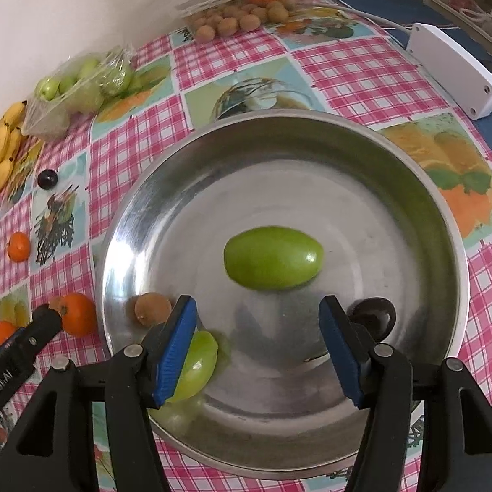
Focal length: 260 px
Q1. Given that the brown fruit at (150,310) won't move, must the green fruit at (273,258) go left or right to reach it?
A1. Left

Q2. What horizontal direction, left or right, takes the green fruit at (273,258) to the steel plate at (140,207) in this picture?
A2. Left

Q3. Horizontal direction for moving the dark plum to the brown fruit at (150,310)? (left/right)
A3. Left

